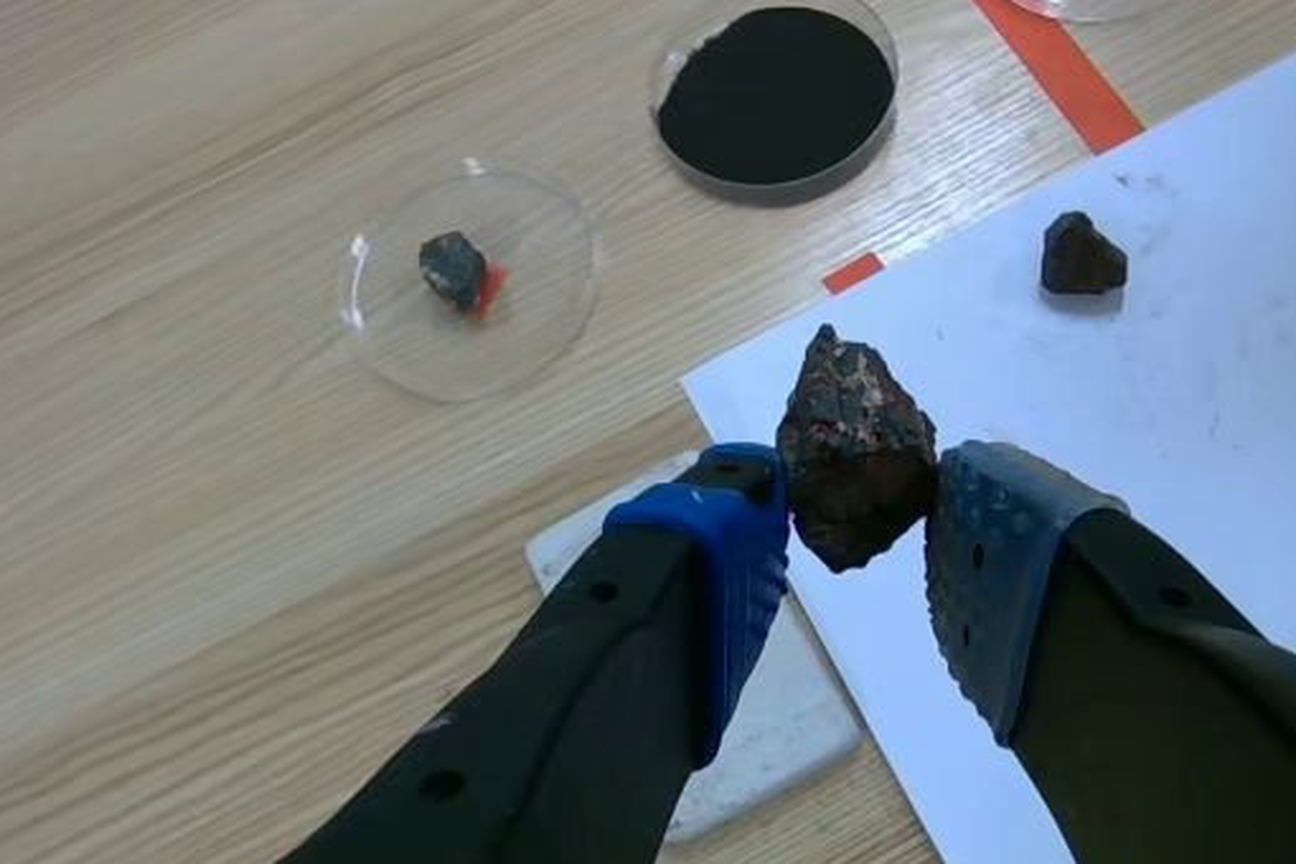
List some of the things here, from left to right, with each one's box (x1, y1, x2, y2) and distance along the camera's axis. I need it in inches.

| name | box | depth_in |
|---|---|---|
| petri dish | [341, 158, 597, 402] | 13.8 |
| black powder | [658, 8, 894, 186] | 13.8 |

